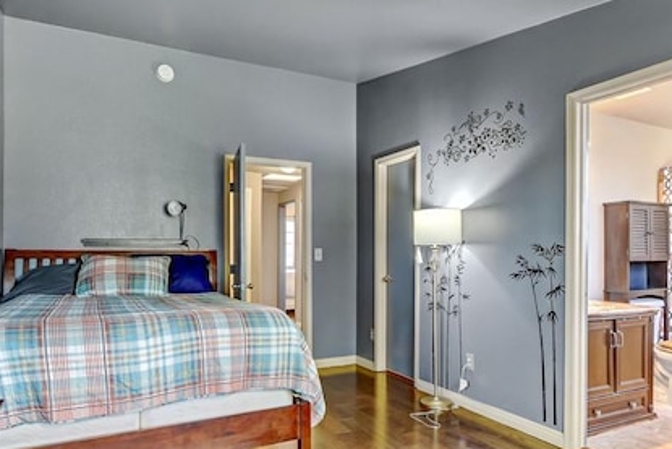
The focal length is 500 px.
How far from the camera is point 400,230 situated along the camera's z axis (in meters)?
4.52

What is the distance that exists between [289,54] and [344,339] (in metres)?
2.66

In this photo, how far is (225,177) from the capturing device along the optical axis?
426cm

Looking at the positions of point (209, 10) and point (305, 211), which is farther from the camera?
point (305, 211)

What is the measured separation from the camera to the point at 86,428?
2109 mm

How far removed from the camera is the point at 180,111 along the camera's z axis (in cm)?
424

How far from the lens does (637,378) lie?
11.0 ft

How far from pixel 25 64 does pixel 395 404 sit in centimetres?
365

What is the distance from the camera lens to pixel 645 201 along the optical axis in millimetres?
4857

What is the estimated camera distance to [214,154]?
4358mm

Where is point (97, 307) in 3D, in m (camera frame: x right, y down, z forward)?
(-1.26, 0.44, 2.69)

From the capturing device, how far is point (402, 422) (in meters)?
3.33

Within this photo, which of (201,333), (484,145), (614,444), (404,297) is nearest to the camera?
(201,333)

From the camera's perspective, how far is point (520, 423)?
3.15 meters

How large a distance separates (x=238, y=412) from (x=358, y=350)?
2.66 metres

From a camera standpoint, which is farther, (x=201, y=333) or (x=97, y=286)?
(x=97, y=286)

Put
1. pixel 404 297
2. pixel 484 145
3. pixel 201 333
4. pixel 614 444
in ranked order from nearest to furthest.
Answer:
pixel 201 333
pixel 614 444
pixel 484 145
pixel 404 297

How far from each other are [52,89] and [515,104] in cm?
331

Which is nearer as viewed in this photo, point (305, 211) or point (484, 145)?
point (484, 145)

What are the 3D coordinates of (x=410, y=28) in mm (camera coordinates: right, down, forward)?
(517, -1336, 3510)

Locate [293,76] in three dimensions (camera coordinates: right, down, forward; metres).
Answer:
(-0.38, -1.34, 4.71)

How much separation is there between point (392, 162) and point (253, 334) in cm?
261

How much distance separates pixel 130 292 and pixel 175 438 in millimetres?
1360
